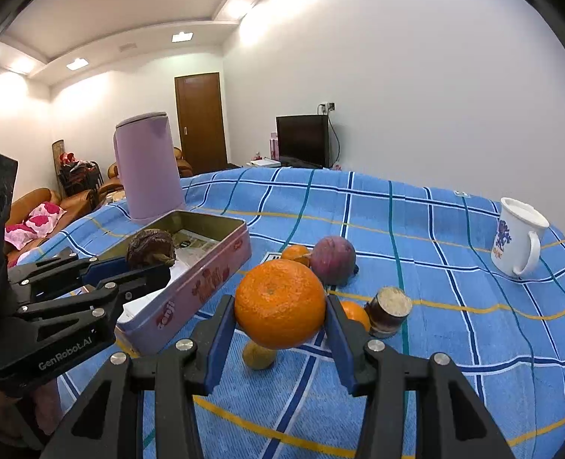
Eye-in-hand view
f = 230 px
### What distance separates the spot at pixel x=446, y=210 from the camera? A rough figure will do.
331 mm

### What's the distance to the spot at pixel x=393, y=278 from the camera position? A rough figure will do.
241 mm

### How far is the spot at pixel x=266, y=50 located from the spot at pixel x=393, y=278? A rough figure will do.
3032 mm

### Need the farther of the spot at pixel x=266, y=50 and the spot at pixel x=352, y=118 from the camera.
the spot at pixel x=266, y=50

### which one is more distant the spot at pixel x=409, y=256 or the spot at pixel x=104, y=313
the spot at pixel x=409, y=256

